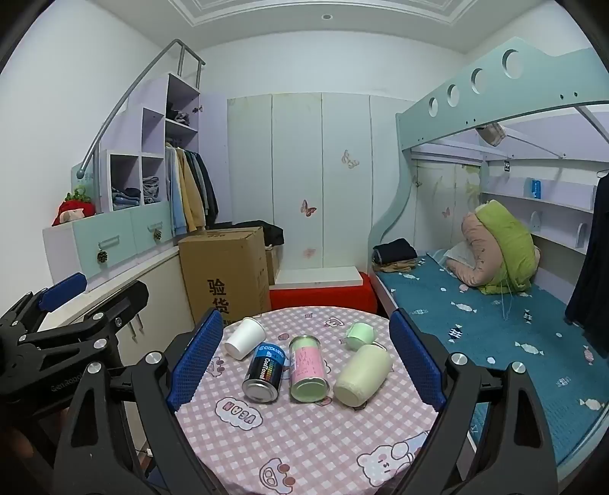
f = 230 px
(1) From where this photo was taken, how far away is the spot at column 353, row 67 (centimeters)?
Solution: 154.8 centimeters
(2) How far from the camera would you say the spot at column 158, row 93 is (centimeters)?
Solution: 108.0 centimeters
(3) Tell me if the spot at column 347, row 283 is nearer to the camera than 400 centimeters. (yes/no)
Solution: yes
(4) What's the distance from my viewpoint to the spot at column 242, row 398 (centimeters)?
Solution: 36.9 centimeters
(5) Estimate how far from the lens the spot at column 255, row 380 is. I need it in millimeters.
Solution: 348 millimeters
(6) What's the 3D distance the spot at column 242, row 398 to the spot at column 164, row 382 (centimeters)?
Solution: 39.2 centimeters
